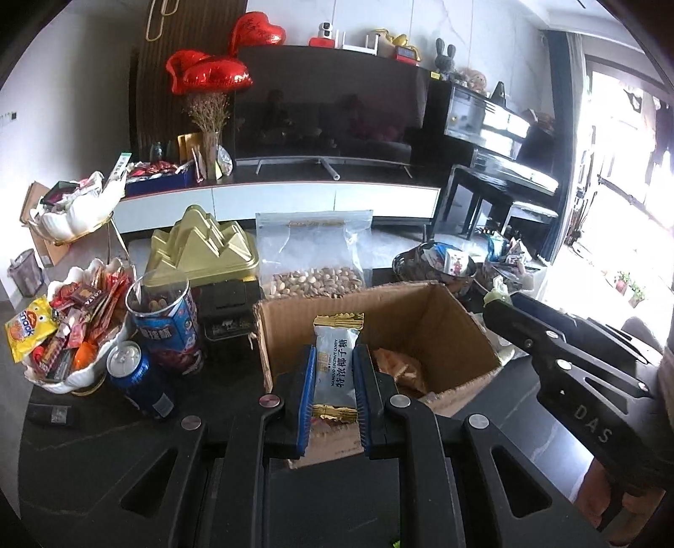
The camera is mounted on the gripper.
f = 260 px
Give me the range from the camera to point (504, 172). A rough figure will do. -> ~135 centimetres.
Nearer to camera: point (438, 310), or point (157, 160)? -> Point (438, 310).
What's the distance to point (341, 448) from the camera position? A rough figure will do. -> ~23 centimetres.
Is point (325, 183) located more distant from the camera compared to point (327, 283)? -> Yes.
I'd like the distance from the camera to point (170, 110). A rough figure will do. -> ~105 centimetres.
